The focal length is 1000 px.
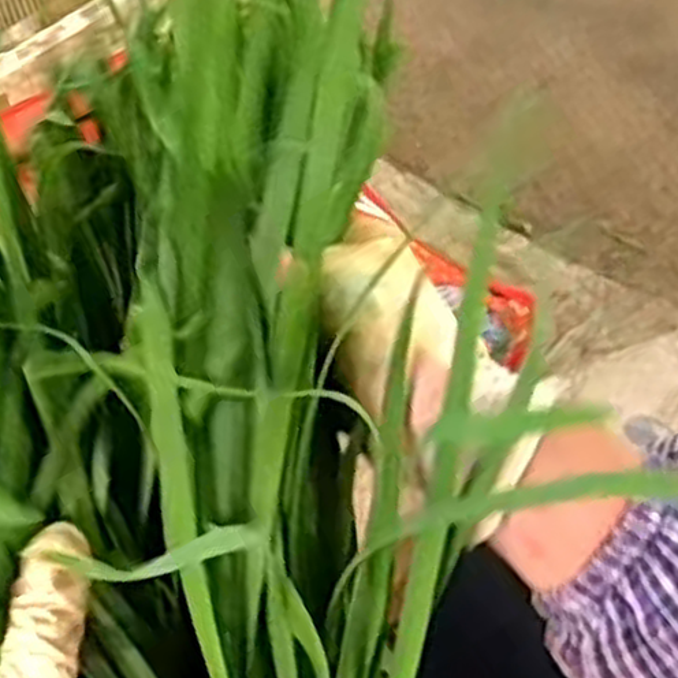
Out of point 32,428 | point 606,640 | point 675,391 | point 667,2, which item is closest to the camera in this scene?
point 32,428

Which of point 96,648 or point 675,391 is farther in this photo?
point 675,391

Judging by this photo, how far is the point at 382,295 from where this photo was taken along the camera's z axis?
0.34 m

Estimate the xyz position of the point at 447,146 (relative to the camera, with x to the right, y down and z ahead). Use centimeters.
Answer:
(14.8, -26.5, 139.3)

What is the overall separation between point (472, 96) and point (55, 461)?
1.25 meters

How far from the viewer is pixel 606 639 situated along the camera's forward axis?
333 mm

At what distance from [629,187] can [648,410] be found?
0.40 m

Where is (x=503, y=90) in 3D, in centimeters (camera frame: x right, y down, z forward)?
(23.6, -36.0, 147.2)

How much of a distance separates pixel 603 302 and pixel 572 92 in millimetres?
440

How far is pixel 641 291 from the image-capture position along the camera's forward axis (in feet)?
3.97

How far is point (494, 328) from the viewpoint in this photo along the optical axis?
2.515 feet

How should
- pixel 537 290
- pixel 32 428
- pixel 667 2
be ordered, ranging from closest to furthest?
pixel 32 428
pixel 537 290
pixel 667 2

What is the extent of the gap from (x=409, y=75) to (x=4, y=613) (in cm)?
126.8

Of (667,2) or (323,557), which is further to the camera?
(667,2)

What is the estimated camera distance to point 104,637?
308 millimetres

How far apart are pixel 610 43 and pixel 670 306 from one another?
0.54 metres

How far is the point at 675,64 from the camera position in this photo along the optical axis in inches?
60.88

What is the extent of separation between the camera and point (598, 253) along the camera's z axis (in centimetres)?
129.6

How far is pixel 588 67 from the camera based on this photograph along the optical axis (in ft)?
5.00

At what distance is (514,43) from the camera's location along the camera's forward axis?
5.026ft

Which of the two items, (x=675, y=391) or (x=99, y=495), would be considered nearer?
(x=99, y=495)

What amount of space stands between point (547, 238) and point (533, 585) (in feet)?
3.25

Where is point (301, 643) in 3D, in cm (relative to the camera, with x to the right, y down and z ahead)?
(-1.2, 9.6, 31.9)
